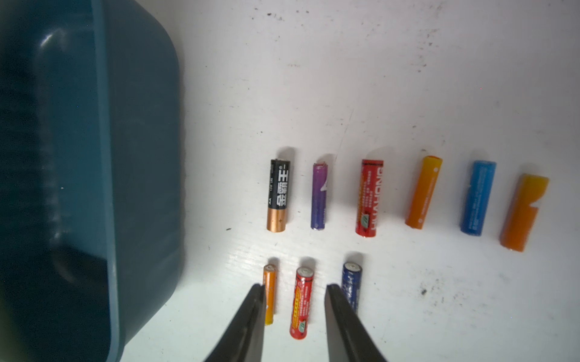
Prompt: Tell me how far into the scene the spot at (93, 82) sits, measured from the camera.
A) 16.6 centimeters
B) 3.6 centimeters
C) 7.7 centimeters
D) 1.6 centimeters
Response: A

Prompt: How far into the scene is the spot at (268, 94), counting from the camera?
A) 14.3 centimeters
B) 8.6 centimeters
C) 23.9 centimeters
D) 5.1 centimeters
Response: A

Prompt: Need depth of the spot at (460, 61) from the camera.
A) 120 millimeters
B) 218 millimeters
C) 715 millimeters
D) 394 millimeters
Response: A

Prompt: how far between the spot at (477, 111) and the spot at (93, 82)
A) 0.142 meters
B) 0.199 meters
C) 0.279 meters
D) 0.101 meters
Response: C

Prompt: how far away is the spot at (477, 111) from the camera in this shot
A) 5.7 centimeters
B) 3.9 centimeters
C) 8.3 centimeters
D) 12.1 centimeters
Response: D

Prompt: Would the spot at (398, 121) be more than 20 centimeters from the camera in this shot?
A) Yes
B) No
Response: B

